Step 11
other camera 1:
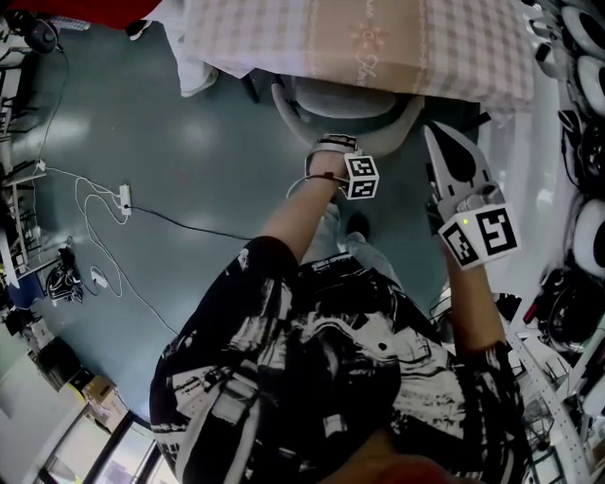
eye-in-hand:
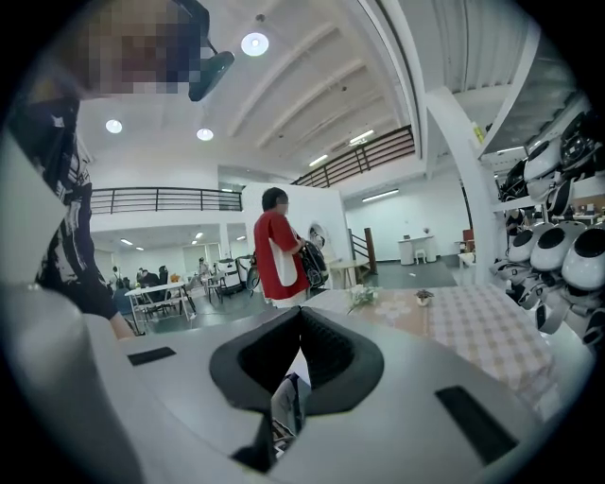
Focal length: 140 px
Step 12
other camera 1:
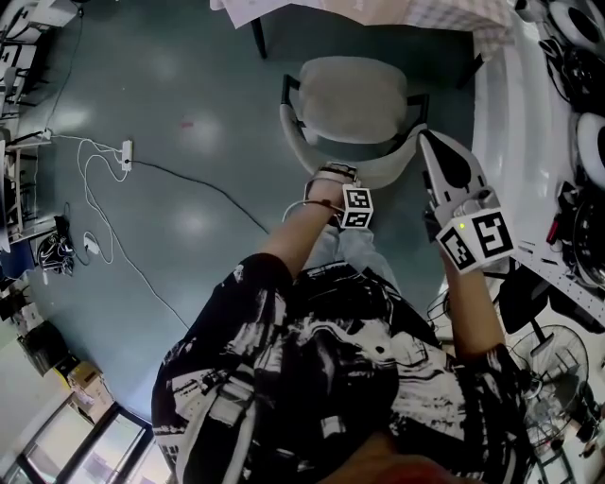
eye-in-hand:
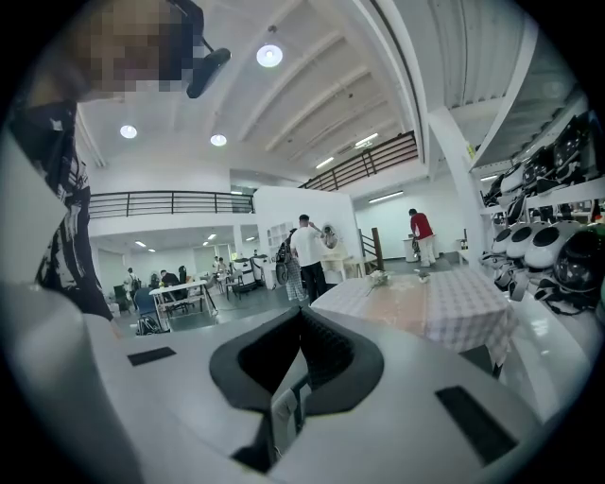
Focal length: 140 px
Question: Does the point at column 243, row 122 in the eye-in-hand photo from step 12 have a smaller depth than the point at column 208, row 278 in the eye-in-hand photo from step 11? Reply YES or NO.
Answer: NO

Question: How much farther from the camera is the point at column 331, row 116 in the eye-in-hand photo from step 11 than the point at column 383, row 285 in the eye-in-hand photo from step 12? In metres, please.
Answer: 3.93

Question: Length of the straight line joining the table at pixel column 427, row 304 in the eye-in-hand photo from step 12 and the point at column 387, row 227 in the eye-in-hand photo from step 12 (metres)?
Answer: 4.79

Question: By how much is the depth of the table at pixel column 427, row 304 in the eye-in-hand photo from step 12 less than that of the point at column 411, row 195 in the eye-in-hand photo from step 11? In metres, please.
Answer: 3.11

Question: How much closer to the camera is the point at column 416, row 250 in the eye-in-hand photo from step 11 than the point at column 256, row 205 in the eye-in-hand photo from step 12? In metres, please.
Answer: 1.99

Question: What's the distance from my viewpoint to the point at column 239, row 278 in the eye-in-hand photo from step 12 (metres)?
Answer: 3.75

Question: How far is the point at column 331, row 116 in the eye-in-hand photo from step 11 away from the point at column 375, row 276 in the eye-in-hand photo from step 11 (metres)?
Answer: 6.38

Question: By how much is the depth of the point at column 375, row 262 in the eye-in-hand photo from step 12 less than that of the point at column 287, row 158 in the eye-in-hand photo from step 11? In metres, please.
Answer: 3.30

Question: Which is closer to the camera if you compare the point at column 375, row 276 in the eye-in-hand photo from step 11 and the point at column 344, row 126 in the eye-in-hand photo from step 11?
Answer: point at column 375, row 276 in the eye-in-hand photo from step 11

